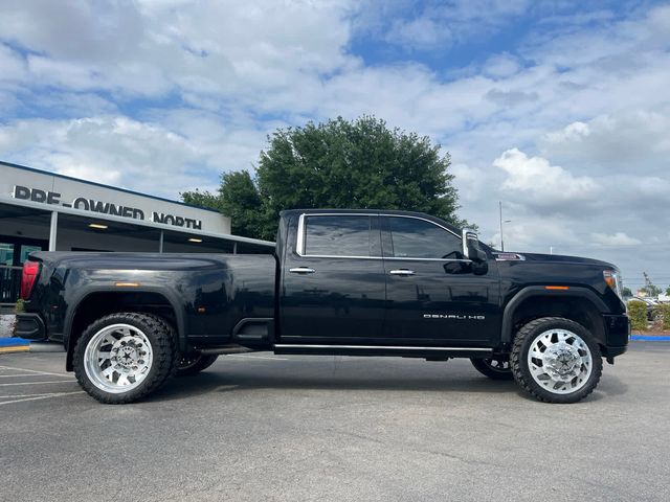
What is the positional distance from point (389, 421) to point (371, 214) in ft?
7.60

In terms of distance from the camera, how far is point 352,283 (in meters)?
5.47

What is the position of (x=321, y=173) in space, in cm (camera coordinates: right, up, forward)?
(-66, 395, 2698)

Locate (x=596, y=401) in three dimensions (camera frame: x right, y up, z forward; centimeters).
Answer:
(272, -156, 554)

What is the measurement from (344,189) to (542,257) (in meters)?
21.2

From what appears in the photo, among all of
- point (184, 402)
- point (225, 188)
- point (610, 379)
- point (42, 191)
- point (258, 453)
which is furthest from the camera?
point (225, 188)

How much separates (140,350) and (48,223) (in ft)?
46.7

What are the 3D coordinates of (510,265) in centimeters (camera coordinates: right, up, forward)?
(184, -15, 559)

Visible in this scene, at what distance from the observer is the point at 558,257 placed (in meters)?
5.70

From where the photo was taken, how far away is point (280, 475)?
3.24 m

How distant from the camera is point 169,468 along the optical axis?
336cm

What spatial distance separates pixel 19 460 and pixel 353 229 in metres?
3.63

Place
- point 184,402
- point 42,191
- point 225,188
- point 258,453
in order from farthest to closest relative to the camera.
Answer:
point 225,188, point 42,191, point 184,402, point 258,453

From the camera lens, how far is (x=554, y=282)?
552 cm

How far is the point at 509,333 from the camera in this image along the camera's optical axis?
17.9 ft

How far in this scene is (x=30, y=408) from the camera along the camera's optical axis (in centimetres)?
495

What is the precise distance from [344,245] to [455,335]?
1.49m

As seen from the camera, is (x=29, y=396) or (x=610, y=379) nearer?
(x=29, y=396)

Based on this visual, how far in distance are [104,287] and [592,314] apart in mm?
5035

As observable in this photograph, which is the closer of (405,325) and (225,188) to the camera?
(405,325)

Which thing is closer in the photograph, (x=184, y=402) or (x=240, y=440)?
(x=240, y=440)

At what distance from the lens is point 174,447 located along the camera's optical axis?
12.4ft

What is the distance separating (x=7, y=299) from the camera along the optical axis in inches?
580
